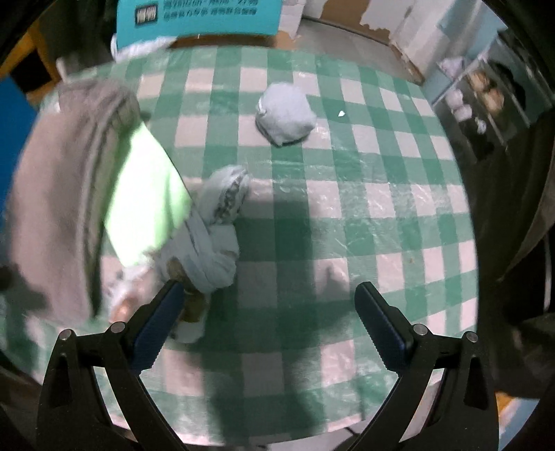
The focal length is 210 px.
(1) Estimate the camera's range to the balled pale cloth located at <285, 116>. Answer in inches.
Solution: approximately 6.0 in
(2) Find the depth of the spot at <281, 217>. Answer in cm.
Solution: approximately 17.3 cm
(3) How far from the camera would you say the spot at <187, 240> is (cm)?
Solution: approximately 11.8 cm
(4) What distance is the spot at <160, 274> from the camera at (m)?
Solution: approximately 0.118 m
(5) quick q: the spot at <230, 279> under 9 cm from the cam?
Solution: no
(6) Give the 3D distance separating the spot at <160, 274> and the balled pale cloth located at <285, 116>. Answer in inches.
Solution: approximately 5.7 in
